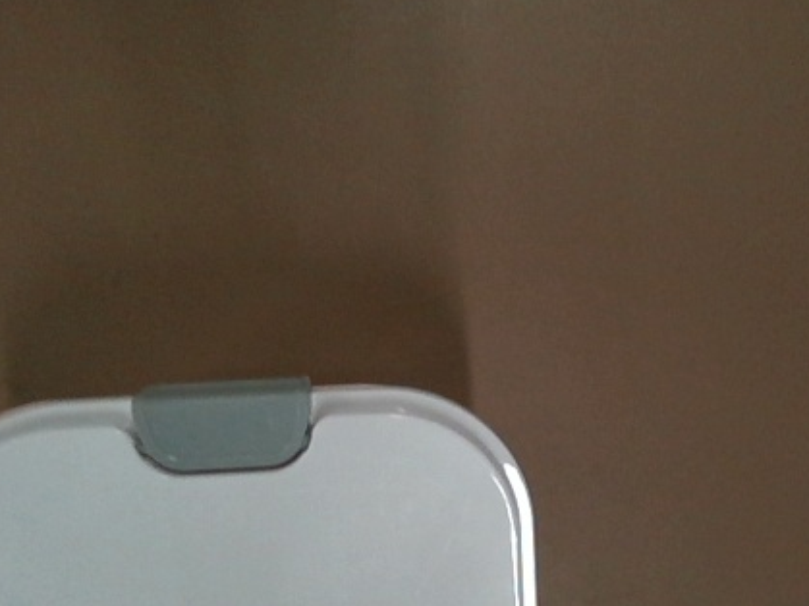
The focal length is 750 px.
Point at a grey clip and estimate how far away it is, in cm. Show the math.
Pixel: (205, 425)
Edge pixels: (136, 431), (309, 422)
Size in the image = sqrt((309 - 136)^2 + (431 - 422)^2) = 173 px
Real size ≈ 6.3 cm
Distance from the camera = focal length * real size / size in the image = 750 * 6.3 / 173 = 27.3 cm
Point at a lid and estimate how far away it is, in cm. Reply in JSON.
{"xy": [367, 564], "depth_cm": 29.9}
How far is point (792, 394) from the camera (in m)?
0.47
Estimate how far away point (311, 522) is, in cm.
29.3
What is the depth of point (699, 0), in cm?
42.4
